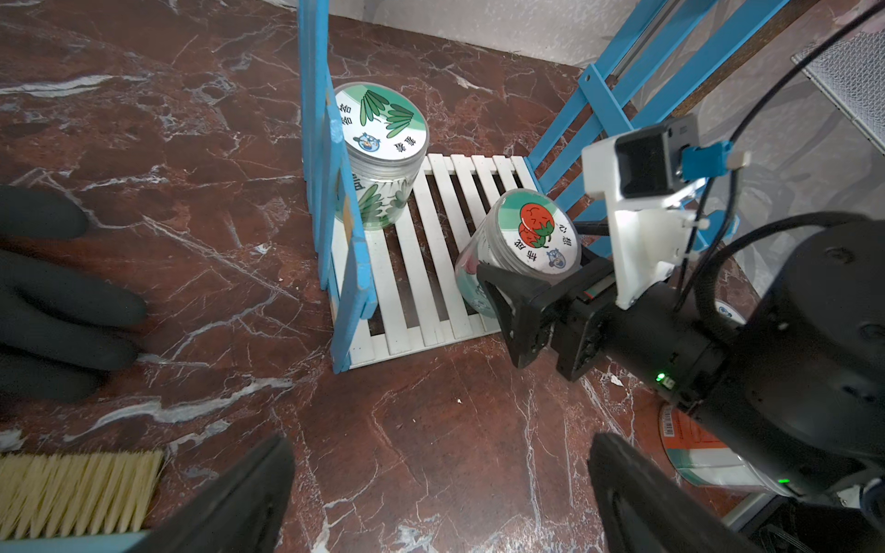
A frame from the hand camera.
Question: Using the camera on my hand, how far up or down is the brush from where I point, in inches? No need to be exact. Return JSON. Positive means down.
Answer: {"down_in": 4}

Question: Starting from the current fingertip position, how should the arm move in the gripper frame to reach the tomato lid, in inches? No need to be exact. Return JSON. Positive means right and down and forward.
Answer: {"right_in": 3, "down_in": 0, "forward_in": 7}

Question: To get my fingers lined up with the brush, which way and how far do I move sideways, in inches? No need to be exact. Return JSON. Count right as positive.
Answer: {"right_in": -8}

